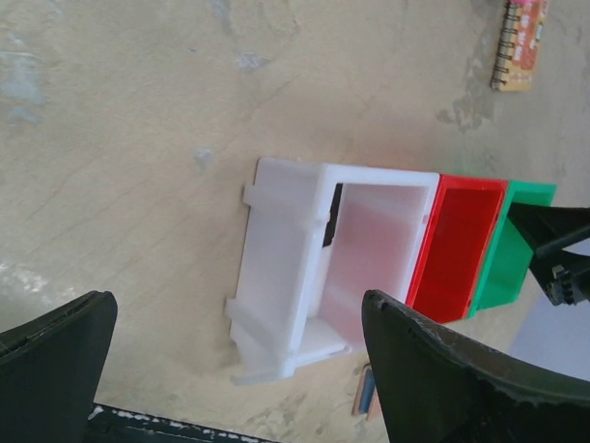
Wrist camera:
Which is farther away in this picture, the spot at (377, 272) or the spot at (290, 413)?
spot at (290, 413)

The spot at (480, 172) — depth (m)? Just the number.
0.524

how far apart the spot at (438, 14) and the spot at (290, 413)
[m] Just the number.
0.405

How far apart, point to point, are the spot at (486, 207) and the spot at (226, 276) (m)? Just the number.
0.250

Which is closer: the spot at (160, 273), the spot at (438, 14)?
spot at (160, 273)

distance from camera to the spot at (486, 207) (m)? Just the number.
0.399

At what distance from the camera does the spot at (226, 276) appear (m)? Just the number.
0.313

